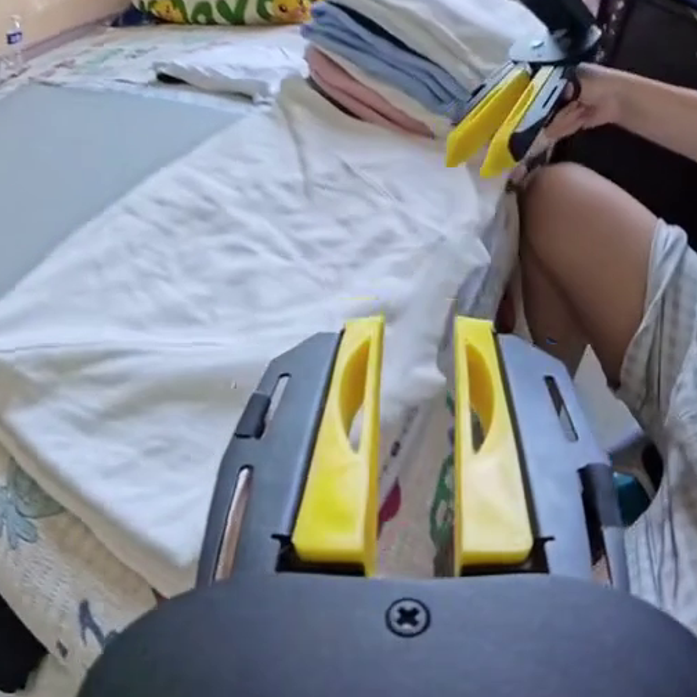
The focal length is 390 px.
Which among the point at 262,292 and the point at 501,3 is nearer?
the point at 262,292

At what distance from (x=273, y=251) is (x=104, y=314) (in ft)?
0.467

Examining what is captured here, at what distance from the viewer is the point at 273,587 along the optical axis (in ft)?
0.177

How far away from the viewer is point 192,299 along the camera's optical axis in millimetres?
278

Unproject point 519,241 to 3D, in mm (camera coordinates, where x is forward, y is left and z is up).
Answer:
(436, -210, 132)

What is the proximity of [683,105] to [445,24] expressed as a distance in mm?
303

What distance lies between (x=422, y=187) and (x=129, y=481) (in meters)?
0.347

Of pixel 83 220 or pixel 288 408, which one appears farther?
pixel 83 220

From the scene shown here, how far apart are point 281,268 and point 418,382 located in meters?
0.134

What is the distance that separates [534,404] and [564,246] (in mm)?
386

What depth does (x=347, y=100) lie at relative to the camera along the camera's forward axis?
0.462 metres

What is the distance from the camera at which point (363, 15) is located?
40.4 centimetres

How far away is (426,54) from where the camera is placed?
383 millimetres

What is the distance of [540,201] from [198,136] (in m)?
0.435

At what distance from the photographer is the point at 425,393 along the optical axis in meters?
0.258

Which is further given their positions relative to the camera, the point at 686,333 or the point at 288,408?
the point at 686,333

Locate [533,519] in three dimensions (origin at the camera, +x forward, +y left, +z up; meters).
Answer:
(0.063, -0.033, -0.032)

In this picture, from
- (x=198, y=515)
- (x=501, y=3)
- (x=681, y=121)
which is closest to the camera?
(x=198, y=515)

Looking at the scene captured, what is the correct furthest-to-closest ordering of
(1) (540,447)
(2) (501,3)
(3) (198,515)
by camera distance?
1. (2) (501,3)
2. (3) (198,515)
3. (1) (540,447)

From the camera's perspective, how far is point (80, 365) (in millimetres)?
244

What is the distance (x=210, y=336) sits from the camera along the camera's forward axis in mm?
259

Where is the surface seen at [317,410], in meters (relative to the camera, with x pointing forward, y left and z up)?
(0.091, 0.007, -0.014)

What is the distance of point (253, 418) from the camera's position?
0.091 m
